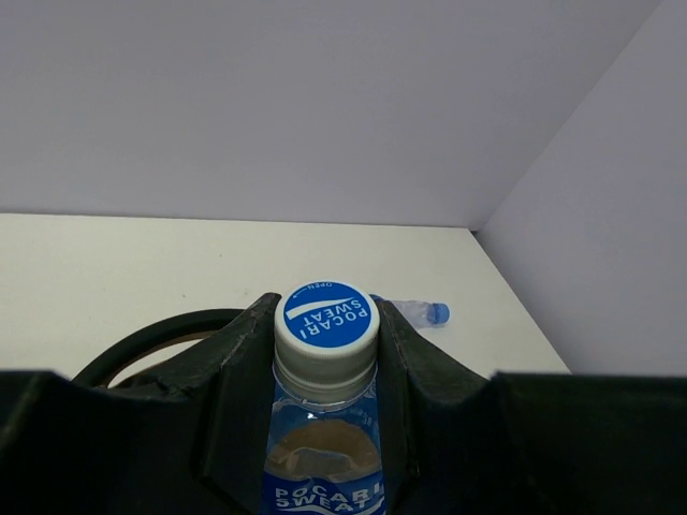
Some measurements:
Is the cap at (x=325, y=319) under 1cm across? no
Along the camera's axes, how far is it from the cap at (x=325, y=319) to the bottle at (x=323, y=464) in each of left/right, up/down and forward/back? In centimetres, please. left: 0.2cm, down: 5.0cm and forward: 2.1cm
